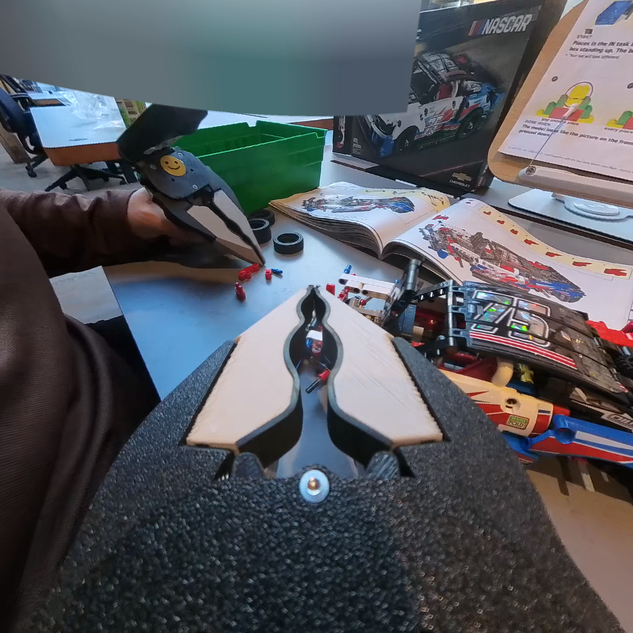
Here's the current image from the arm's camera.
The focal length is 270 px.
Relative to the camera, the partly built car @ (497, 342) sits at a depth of 0.156 m.
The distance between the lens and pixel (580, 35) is 0.363 m.
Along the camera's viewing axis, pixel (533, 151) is 0.398 m out.
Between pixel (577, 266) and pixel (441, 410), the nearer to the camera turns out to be pixel (441, 410).
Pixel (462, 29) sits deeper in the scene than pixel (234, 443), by 0.389 m.
